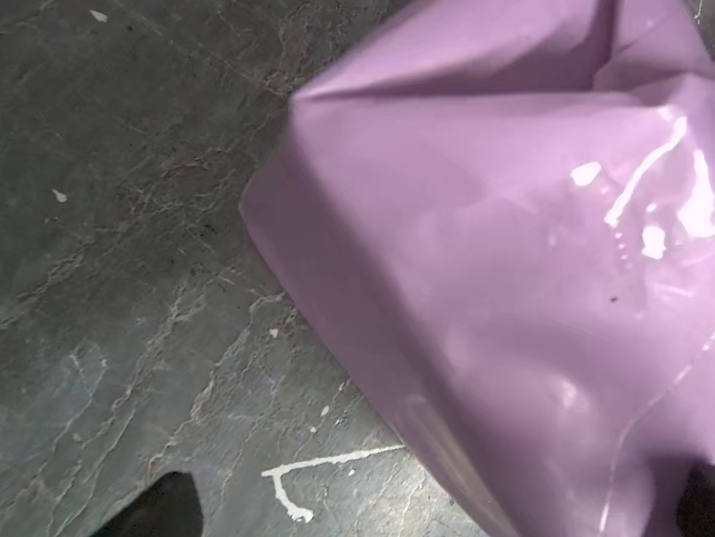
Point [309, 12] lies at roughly 20.0 centimetres from the camera.
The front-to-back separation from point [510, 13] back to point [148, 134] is 11.0 centimetres.
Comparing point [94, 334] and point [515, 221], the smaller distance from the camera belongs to point [515, 221].
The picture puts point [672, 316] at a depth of 7.5 centimetres.
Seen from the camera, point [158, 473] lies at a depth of 18.5 centimetres.
